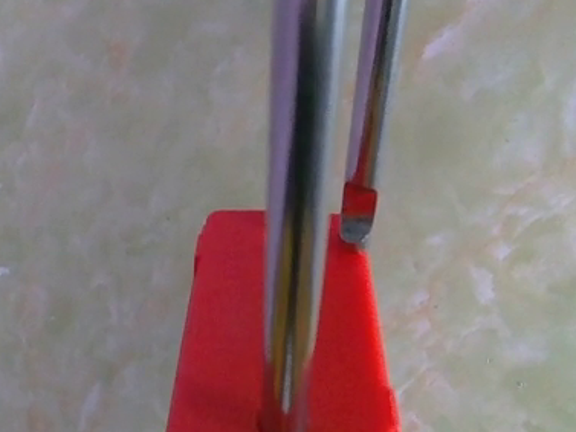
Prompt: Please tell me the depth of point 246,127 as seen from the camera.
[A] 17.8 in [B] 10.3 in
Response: B

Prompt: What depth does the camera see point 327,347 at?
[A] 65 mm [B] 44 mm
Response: A

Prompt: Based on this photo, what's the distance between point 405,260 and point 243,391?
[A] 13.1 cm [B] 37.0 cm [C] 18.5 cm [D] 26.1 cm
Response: C

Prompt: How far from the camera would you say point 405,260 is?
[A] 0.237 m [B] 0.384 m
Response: A

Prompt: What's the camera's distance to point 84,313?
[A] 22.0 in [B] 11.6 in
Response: B

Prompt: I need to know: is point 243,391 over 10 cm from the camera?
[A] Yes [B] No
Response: B

